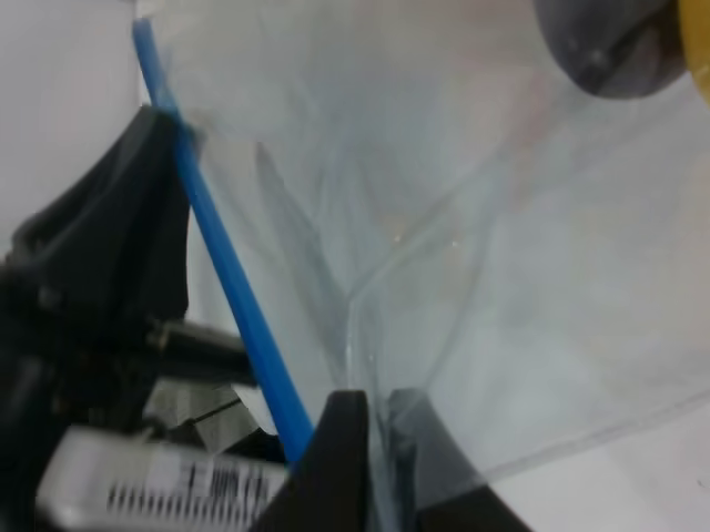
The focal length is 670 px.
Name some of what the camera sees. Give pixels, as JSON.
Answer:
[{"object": "dark eggplant", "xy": [610, 45]}, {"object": "strip", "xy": [223, 267]}]

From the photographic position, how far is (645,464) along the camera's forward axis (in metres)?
0.24

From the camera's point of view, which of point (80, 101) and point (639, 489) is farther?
point (80, 101)

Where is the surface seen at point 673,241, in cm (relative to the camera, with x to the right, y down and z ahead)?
(10.0, -0.9, 21.0)

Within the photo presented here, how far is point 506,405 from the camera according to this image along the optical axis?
0.867ft

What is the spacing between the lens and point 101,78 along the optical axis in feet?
2.81

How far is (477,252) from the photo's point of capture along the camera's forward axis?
0.28 meters

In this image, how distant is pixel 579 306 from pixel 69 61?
77.9 centimetres

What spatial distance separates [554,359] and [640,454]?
45mm

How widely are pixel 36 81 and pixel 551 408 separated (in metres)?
0.79

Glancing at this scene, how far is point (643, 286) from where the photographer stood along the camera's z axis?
0.22 metres

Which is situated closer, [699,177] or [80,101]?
[699,177]

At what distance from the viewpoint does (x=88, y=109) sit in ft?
2.86

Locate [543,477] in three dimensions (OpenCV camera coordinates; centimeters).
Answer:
(8.1, 8.9, 28.8)

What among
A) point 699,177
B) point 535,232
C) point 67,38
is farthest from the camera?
point 67,38

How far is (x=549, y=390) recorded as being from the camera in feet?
0.82

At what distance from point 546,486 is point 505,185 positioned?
129mm

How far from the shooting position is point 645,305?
22.0 cm
